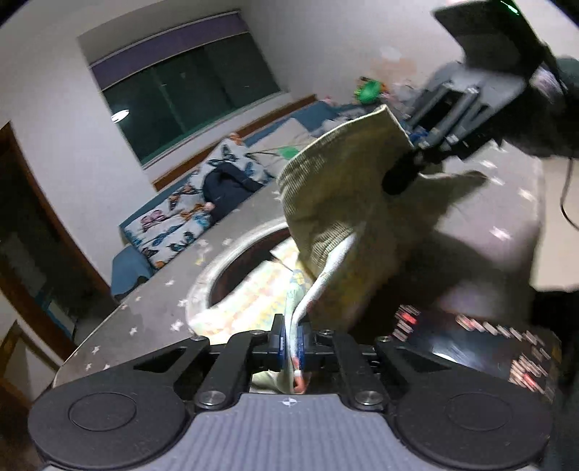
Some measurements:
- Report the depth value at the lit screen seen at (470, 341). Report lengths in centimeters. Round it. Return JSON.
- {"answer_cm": 16}
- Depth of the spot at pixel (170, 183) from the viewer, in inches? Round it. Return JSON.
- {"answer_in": 75}
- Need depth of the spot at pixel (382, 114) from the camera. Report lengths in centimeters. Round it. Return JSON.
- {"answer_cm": 13}
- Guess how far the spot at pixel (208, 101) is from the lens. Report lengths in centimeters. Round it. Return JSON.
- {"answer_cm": 247}
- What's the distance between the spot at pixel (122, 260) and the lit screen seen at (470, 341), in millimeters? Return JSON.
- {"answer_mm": 1660}
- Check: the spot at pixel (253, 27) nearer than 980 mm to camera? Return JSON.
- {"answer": false}
